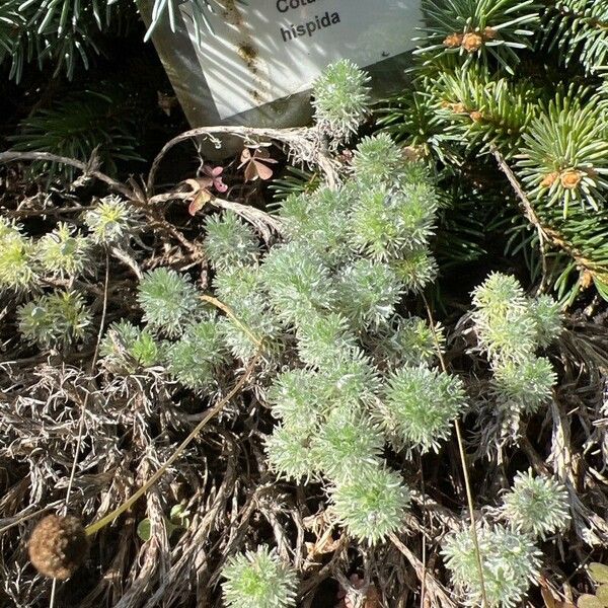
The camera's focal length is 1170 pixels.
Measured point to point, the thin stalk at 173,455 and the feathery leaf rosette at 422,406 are 6.3 centimeters apart.
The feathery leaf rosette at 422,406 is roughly 2.0 centimeters across.
